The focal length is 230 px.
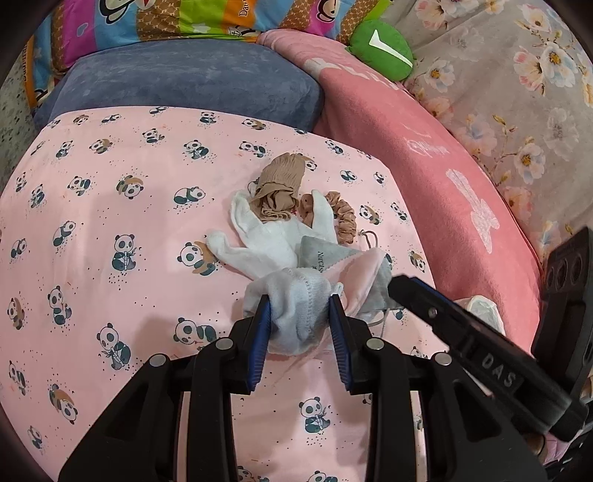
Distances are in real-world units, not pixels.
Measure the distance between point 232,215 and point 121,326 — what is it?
14.0cm

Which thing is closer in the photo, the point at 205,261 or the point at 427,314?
the point at 427,314

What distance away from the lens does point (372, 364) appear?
7.1 centimetres

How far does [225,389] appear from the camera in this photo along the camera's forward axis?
0.197ft

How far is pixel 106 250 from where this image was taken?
0.15 m

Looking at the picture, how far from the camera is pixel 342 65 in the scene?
568mm

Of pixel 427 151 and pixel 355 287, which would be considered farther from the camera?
pixel 427 151

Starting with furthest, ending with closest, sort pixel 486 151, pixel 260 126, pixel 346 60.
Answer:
1. pixel 486 151
2. pixel 346 60
3. pixel 260 126

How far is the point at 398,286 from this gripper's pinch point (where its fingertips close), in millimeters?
64

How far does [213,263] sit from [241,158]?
0.14m

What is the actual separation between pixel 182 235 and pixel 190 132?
15.6 centimetres

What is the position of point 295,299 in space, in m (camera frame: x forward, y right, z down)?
(0.118, -0.003, 0.029)

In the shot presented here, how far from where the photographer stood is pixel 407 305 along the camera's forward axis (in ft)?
0.42

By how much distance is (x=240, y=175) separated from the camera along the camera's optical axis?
24.5 centimetres

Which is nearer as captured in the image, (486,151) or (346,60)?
(346,60)

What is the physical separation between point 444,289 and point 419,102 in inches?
38.01

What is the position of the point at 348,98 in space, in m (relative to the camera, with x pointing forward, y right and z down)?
(0.487, 0.119, -0.366)

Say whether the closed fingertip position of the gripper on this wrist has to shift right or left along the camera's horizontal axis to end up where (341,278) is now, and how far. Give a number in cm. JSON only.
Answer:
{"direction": "right", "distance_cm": 3.1}

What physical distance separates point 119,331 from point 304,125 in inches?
26.69

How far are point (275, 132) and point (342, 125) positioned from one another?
0.30 m

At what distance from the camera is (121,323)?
12.9cm

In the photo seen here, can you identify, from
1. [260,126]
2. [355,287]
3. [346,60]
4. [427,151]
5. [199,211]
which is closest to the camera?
[355,287]

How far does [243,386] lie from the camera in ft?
0.22

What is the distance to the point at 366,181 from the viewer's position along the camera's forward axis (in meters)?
0.34

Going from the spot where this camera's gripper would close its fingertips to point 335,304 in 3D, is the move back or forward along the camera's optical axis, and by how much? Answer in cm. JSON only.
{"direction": "back", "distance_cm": 1.8}

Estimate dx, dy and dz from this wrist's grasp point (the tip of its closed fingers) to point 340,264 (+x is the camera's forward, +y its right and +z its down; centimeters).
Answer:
(5.3, 3.2, -1.7)

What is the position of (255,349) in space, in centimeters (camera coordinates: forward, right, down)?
(8.0, -1.8, 4.1)
